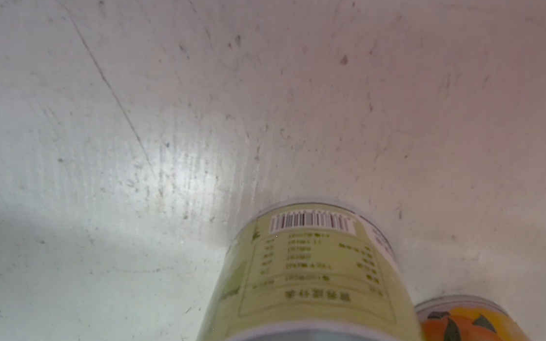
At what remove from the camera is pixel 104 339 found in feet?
0.526

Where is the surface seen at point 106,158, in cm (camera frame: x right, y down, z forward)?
(-6.0, -0.3, 12.9)

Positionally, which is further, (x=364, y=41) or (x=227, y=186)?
(x=227, y=186)

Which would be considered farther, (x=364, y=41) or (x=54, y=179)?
(x=54, y=179)

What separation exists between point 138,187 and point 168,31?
0.054m

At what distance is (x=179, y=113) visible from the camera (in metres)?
0.120

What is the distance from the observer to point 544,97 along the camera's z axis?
10.4 cm

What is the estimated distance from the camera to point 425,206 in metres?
0.121

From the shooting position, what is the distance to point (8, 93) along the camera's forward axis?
0.411ft

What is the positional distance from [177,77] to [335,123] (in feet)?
0.180

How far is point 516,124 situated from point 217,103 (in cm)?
10.4

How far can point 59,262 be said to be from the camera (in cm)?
14.7

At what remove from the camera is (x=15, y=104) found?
12.6 centimetres

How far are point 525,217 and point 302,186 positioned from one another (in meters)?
0.089

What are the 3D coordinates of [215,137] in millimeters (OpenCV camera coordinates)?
(-20, -10, 122)

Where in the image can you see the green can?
(309, 310)

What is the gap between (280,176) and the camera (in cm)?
12.4

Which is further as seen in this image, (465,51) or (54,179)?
(54,179)
